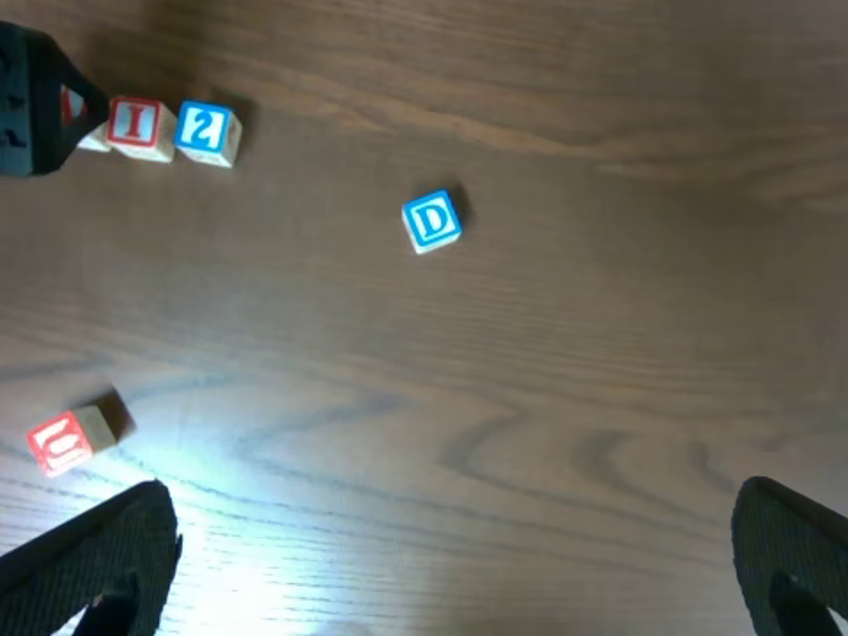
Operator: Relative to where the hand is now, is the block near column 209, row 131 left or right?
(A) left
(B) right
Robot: A
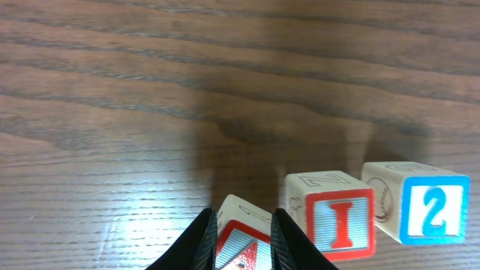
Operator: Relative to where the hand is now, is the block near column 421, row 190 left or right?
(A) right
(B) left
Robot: A
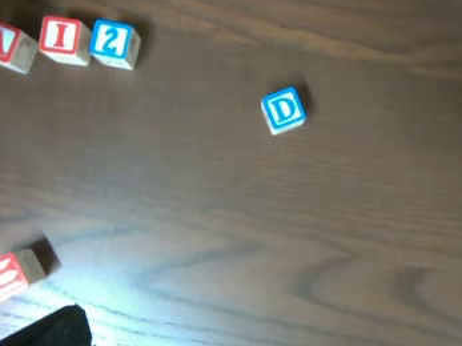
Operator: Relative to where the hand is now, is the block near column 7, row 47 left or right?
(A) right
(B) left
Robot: B
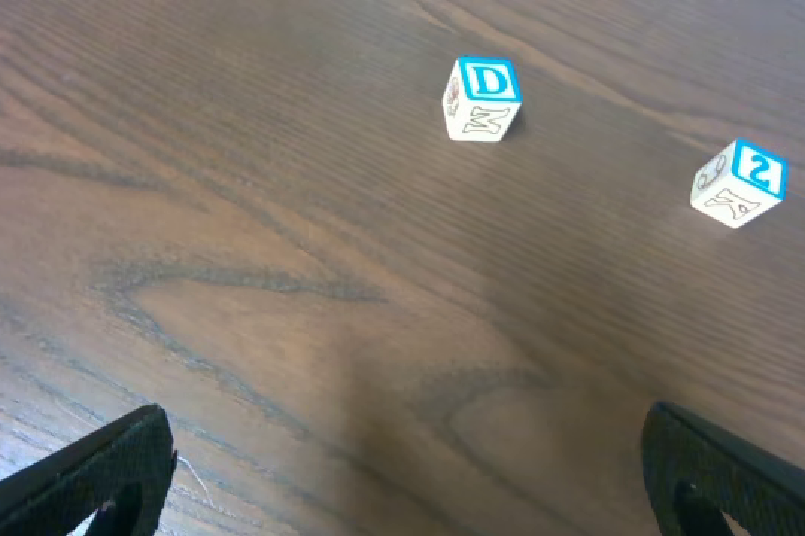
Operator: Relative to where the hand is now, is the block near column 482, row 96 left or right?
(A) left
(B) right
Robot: B
